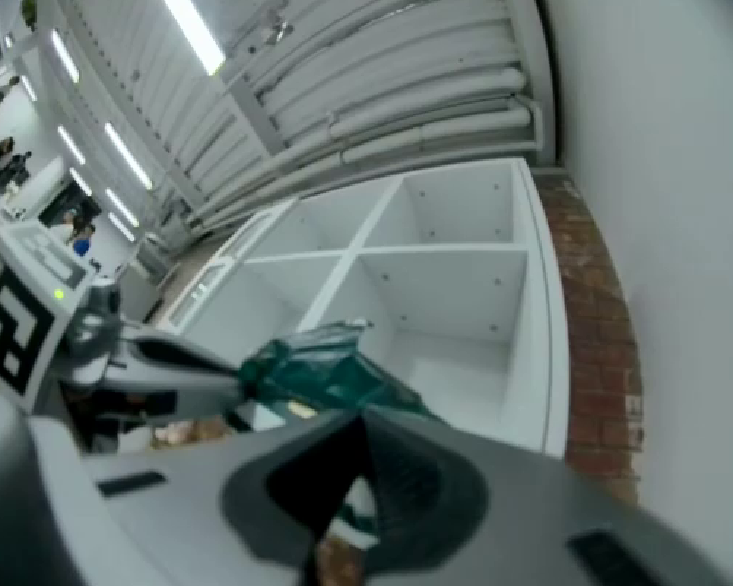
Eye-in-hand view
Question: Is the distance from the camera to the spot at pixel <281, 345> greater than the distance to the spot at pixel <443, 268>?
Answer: No

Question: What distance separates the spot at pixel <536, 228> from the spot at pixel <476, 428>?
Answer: 13.3 inches

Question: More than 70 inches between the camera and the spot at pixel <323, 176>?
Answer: No

